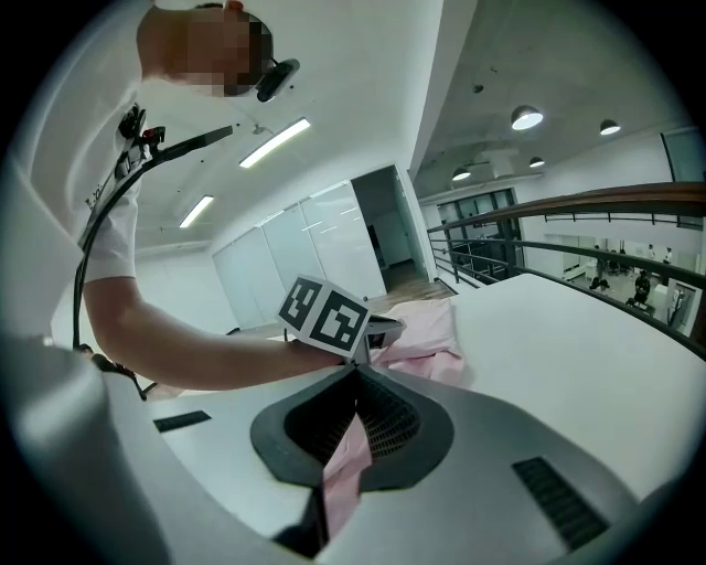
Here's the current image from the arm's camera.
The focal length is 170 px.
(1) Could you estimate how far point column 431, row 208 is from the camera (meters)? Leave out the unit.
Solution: 5.149
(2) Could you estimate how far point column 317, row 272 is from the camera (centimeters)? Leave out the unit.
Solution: 337.6
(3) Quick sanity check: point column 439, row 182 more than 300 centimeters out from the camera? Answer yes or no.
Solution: yes
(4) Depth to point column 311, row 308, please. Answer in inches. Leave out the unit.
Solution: 5.8
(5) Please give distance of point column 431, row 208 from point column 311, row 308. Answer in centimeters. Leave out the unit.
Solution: 624.0
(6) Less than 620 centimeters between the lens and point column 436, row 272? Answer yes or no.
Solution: yes
